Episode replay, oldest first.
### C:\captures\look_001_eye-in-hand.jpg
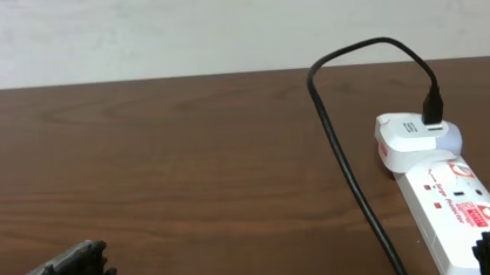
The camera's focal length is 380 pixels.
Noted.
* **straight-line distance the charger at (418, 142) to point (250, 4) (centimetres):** 35
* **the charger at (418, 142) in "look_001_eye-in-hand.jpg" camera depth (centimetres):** 32
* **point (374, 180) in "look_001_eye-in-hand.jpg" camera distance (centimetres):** 36
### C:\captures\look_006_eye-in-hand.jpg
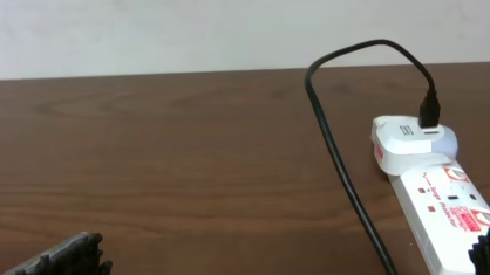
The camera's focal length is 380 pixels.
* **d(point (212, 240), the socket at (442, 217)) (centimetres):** 19
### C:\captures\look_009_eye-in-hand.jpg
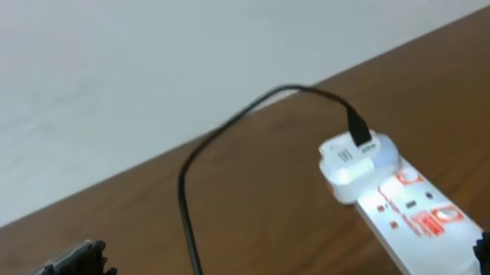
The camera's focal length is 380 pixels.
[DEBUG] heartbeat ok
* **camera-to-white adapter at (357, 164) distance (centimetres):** 32
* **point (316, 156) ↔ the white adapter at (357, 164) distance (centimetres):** 13
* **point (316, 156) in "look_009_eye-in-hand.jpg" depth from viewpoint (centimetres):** 45
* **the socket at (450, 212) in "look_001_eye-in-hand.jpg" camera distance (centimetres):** 28
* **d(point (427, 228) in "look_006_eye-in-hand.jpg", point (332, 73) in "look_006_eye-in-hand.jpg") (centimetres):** 35
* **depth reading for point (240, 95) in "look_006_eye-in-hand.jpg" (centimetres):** 54
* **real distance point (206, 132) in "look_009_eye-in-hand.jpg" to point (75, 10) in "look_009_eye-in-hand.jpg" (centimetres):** 25
